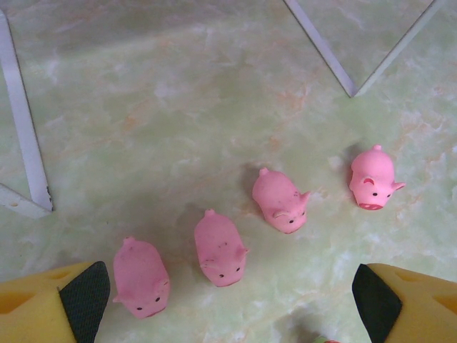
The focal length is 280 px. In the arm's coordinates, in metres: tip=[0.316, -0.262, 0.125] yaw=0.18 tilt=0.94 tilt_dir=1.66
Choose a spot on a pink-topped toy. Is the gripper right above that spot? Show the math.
Pink-topped toy: pixel (372, 185)
Spot straight below the gripper: (214, 276)
Offset right in the picture ≈ 0.116 m
Offset up in the picture ≈ 0.065 m
Picture right, in the arm's axes = (cos(yaw), sin(yaw)) = (cos(0.18), sin(0.18)) = (0.984, 0.179)
Picture up, in the arm's axes = (-sin(yaw), cos(yaw)) = (-0.179, 0.984)
Move = offset right × picture right + offset up × picture up = 0.116 × (0.984, 0.179) + 0.065 × (-0.179, 0.984) = (0.103, 0.085) m
Goal = tip + move = (0.316, -0.262) + (0.103, 0.085) = (0.419, -0.177) m
Length of the move = √(0.103² + 0.085²) = 0.134 m
Lined up (within 0.02 m)? 0.134 ≥ 0.02, so no
